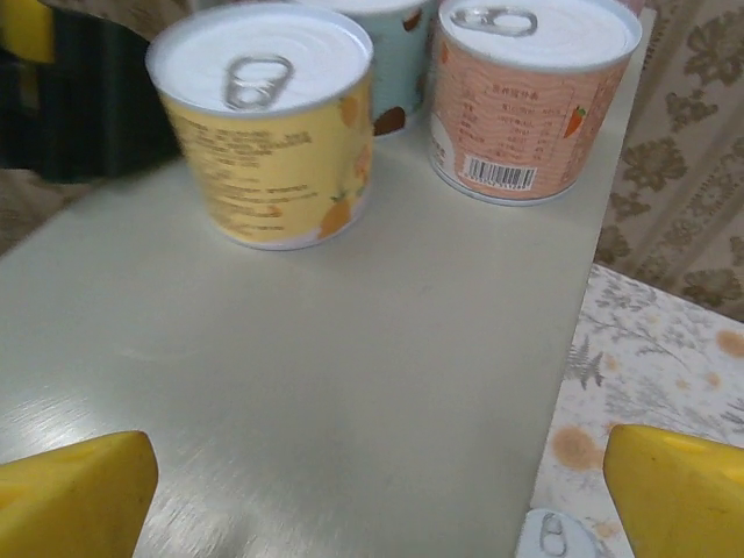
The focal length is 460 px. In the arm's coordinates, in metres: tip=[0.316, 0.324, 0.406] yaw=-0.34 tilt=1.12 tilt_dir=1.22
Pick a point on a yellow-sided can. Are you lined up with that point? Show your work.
Yellow-sided can: at (262, 84)
Where the gripper would land if lowered vertically: (378, 502)
Offset right in the image ≈ -0.037 m
Offset up in the image ≈ 0.110 m
Image right, in the arm's axes = (cos(yaw), sin(yaw)) = (cos(-0.34), sin(-0.34)) = (0.943, -0.333)
Image up, in the arm's axes = (-sin(yaw), cos(yaw)) = (0.333, 0.943)
Move = offset right · image right + offset up · image up = -0.037 · (0.943, -0.333) + 0.110 · (0.333, 0.943) = (0.002, 0.116) m
Goal = tip + move = (0.316, 0.324) + (0.002, 0.116) = (0.318, 0.440) m
Length of the move = √(0.002² + 0.116²) = 0.116 m
Lined up (within 0.02 m)? 0.116 ≥ 0.02, so no
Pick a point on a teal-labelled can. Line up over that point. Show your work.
Teal-labelled can: at (399, 26)
Where the gripper would land if lowered vertically: (378, 502)
Offset right in the image ≈ 0.011 m
Offset up in the image ≈ 0.165 m
Image right, in the arm's axes = (cos(yaw), sin(yaw)) = (cos(-0.34), sin(-0.34)) = (0.943, -0.333)
Image up, in the arm's axes = (-sin(yaw), cos(yaw)) = (0.333, 0.943)
Move = offset right · image right + offset up · image up = 0.011 · (0.943, -0.333) + 0.165 · (0.333, 0.943) = (0.065, 0.152) m
Goal = tip + move = (0.316, 0.324) + (0.065, 0.152) = (0.381, 0.476) m
Length of the move = √(0.065² + 0.152²) = 0.165 m
Lined up before moving (within 0.02 m)? 0.165 ≥ 0.02, so no
